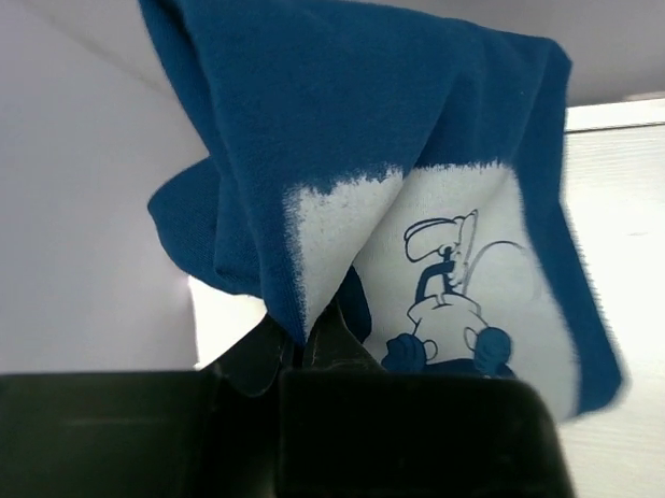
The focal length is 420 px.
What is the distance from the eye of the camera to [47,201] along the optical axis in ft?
0.920

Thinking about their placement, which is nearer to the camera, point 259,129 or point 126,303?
point 259,129

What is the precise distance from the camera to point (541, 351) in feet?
0.650

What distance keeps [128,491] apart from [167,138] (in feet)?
1.294

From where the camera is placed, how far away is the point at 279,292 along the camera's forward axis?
0.102 metres

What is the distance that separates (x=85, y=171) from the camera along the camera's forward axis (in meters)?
0.305

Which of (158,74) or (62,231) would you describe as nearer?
(62,231)

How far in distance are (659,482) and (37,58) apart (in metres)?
0.502

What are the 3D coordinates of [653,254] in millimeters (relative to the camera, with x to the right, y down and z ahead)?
(232, 4, 306)

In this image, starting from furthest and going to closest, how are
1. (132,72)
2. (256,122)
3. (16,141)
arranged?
(132,72) > (16,141) > (256,122)

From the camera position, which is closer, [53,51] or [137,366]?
[53,51]

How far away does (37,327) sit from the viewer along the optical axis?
275 mm

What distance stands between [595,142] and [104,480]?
38.7 centimetres

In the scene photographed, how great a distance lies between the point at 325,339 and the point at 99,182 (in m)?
0.290

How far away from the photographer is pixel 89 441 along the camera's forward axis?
1.21 inches

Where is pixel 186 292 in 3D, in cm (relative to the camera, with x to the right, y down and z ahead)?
(-14.2, 4.2, 40.7)

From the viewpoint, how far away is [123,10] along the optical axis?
264mm

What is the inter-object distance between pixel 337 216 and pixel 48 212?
0.860 feet

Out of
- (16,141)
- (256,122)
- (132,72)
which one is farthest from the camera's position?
(132,72)

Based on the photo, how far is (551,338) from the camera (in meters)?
0.200

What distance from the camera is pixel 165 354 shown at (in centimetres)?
38.3

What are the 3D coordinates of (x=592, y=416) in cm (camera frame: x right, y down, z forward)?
(18.9, 12.2, 30.5)

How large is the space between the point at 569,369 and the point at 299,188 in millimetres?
182
